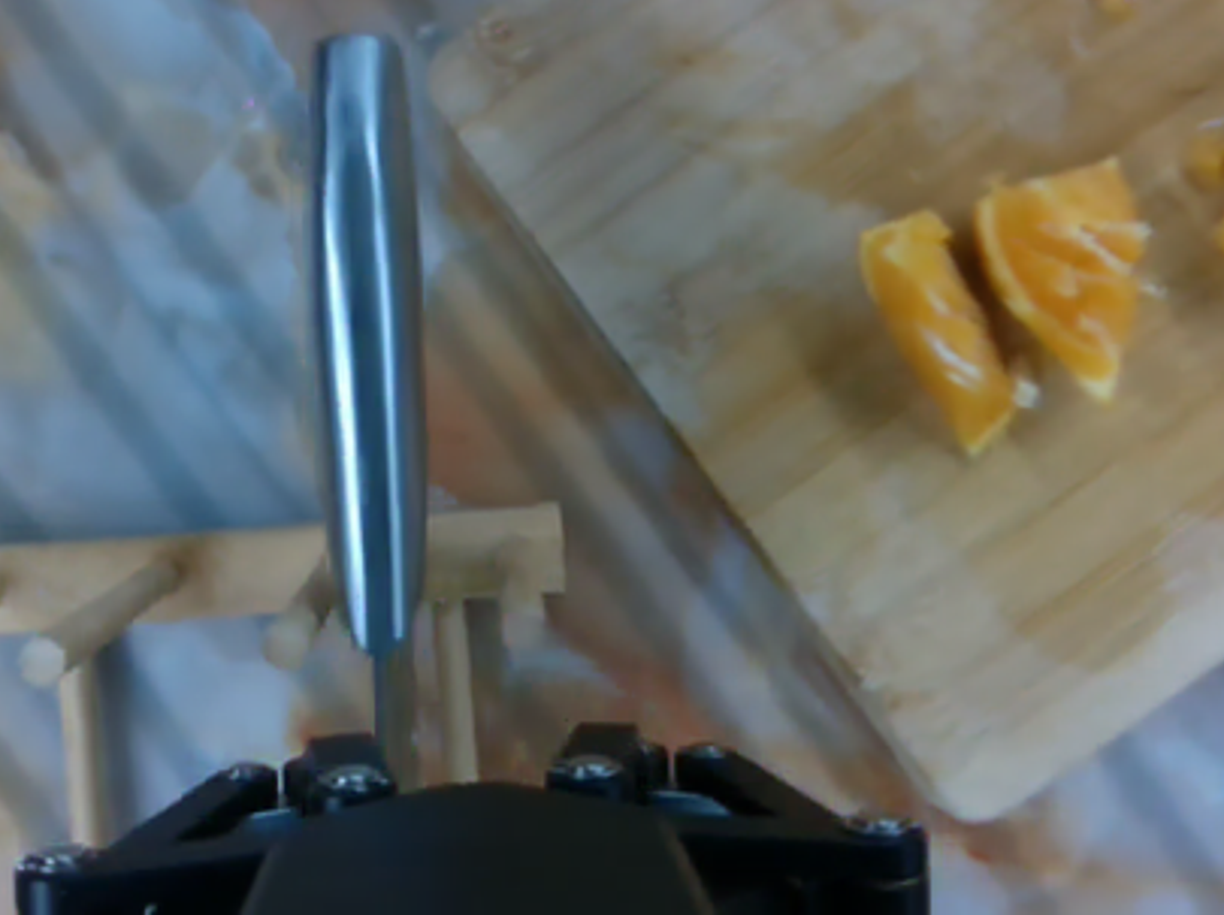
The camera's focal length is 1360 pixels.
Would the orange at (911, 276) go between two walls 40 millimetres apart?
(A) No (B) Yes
B
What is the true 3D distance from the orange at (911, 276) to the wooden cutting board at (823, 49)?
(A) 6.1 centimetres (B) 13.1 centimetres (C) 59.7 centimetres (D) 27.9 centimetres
A
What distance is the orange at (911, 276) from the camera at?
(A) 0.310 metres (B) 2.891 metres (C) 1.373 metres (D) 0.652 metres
A
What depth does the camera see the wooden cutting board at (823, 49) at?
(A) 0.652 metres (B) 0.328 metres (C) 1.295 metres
B
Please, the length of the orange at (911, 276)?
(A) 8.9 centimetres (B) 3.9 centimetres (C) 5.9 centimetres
C
